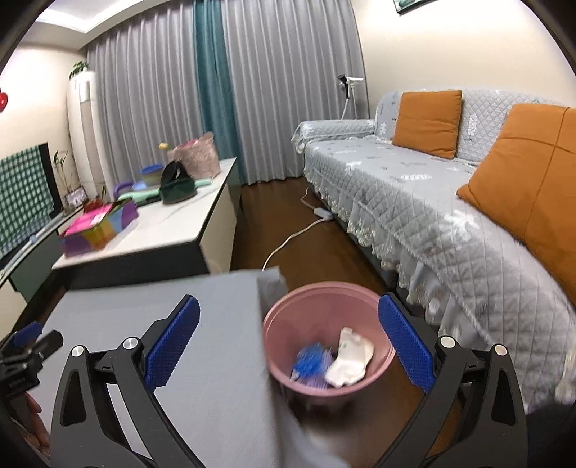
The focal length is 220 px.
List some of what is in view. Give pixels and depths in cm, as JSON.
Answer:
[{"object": "colourful box", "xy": [99, 229], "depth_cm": 43.0}, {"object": "low white table", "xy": [158, 230], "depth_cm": 49.7}, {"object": "blue fuzzy scrap", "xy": [311, 362], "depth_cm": 43.2}, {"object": "pink bag", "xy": [196, 155], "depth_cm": 86.3}, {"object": "crumpled white wrapper", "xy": [351, 360], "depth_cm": 43.8}, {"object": "grey-covered table", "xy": [202, 346], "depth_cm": 31.3}]

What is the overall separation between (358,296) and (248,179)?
6.586 feet

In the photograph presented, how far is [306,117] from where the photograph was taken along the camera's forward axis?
6.593 ft

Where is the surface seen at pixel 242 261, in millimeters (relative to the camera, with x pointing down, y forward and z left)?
(121, 1064, 222)

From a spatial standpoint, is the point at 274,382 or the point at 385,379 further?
the point at 385,379

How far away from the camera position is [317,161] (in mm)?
1300

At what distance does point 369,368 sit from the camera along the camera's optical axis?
0.410 m

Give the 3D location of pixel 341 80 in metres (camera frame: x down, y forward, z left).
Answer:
(-1.495, 1.691, -0.517)

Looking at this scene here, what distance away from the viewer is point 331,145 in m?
1.396

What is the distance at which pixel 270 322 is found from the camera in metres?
0.401

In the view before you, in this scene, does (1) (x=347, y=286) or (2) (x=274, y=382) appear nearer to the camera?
(2) (x=274, y=382)

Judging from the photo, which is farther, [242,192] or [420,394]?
[242,192]

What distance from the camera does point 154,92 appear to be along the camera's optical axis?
1585 mm

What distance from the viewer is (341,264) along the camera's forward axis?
949 mm

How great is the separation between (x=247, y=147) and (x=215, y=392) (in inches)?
85.50

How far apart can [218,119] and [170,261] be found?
6.017ft

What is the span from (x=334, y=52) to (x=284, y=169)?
144.0cm

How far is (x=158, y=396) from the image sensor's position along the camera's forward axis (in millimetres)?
222
